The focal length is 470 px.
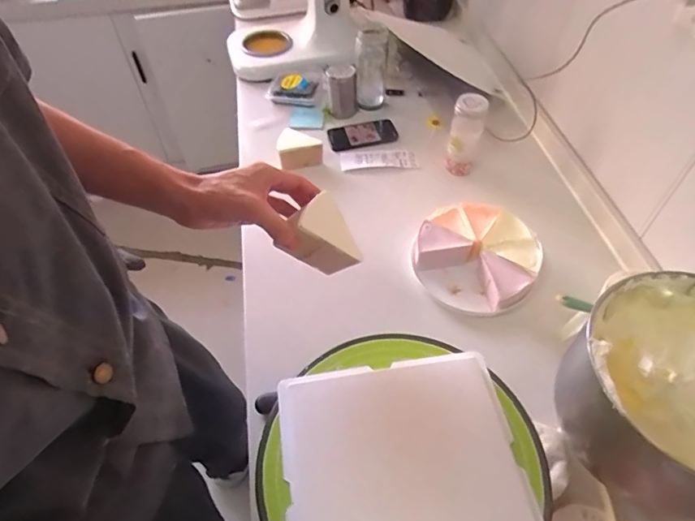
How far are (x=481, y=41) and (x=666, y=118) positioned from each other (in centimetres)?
56.0

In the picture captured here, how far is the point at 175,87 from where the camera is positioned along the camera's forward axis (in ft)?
5.490

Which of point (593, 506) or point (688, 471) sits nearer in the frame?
point (688, 471)

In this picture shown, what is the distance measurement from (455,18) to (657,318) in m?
1.121

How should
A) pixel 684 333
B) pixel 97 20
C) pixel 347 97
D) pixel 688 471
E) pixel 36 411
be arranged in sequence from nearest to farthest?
pixel 36 411 → pixel 688 471 → pixel 684 333 → pixel 347 97 → pixel 97 20

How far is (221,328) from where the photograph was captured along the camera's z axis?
174.7cm

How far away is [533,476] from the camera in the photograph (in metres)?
0.466

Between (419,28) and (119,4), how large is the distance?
3.329 feet

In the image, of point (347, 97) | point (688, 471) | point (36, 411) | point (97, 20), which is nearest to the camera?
point (36, 411)

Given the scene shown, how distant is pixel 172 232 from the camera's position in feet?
5.932

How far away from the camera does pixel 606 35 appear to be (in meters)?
0.741

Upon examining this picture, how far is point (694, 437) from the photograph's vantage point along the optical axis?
47.1 cm

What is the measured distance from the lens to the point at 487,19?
4.158 ft

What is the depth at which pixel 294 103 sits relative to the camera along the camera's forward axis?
1.064 m

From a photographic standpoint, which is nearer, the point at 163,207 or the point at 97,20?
the point at 163,207

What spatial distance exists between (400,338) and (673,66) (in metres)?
0.561

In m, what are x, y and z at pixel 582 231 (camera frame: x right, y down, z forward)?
(0.430, -0.053, 0.851)

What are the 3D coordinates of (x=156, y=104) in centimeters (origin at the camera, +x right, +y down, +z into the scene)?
(-71.4, -58.4, 173.8)

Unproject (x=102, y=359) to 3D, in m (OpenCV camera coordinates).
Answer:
(-0.162, 0.065, 0.308)

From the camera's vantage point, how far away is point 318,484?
46.7cm

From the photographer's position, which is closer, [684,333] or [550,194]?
[684,333]

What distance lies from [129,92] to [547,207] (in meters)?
1.543

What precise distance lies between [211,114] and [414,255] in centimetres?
123.8
